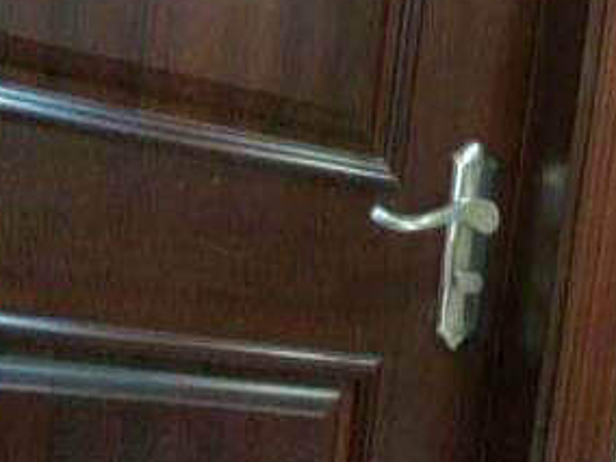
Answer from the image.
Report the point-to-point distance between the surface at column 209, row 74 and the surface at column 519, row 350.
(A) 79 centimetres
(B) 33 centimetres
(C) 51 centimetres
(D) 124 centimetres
B

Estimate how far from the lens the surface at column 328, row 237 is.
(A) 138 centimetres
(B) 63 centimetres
B

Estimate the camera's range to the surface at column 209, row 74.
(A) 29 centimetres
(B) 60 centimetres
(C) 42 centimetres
B

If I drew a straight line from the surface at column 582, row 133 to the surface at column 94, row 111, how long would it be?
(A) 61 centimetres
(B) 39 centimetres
B

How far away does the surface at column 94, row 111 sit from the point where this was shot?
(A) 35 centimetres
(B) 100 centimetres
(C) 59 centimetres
C

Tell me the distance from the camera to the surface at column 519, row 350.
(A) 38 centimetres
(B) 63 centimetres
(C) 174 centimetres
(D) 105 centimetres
B

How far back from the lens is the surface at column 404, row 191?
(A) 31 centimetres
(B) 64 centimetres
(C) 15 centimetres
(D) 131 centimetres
B

